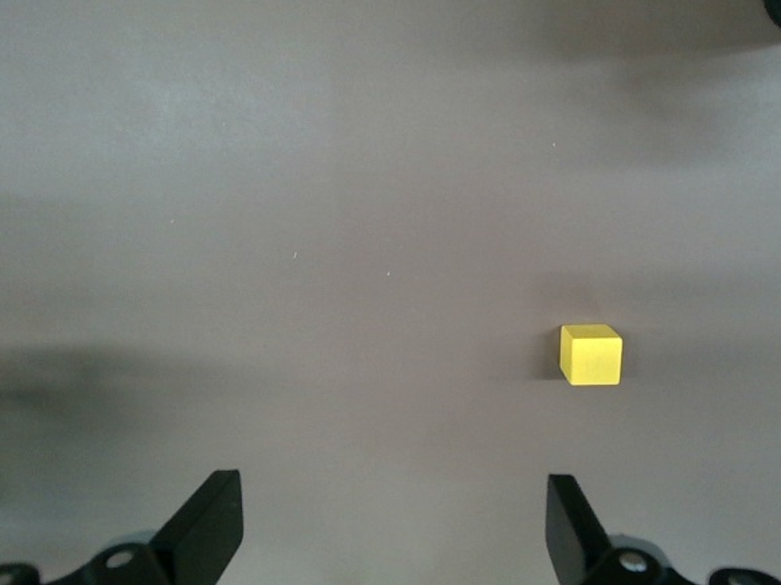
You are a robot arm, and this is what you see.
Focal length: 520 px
> How much lateral travel brings the tool tip in line with the block at (589, 350)?
168mm right.
> Along the approach direction, how far is the block at (589, 350) past the fingertips?
Around 346mm.
